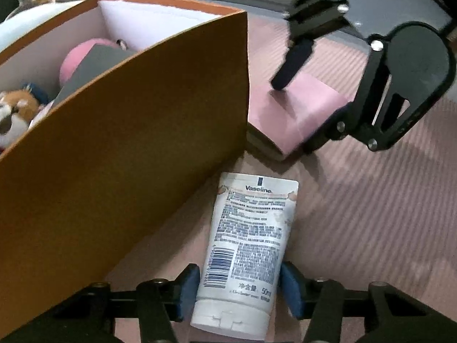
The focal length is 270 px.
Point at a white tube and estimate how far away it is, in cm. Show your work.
Position in the image: (253, 216)
Edges: (208, 247), (281, 262)
Size in pixels = √((281 − 208)² + (262 − 247)²) = 75 px
Actual size ≈ 3.7 cm
Depth = focal length × actual size / size in pixels = 270 × 3.7 / 75 = 13.3 cm
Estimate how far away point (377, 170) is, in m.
0.201
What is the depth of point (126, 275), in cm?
15.8
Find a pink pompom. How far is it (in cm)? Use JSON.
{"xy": [80, 51], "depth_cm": 17.9}
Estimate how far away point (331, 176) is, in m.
0.196
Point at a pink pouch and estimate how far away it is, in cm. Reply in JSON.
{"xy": [283, 119], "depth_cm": 19.7}
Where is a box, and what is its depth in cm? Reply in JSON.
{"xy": [92, 179], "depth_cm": 10.8}
